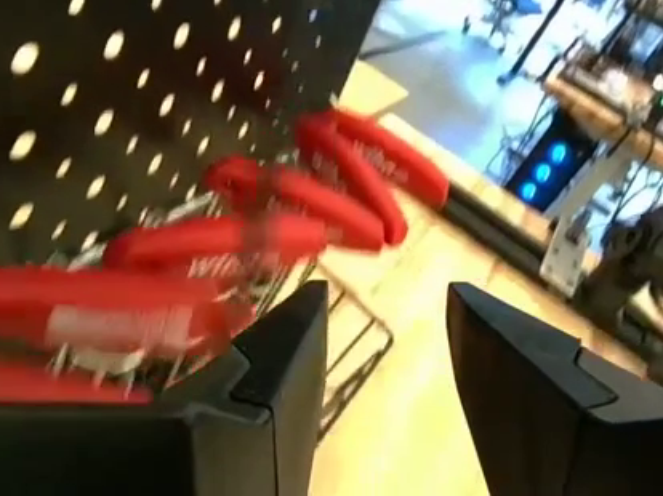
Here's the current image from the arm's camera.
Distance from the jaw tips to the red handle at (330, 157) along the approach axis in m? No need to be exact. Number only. 0.13
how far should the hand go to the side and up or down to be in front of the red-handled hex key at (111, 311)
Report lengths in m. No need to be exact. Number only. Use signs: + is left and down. (0.07, 0.01)
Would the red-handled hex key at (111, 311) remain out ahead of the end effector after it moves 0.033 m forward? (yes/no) no
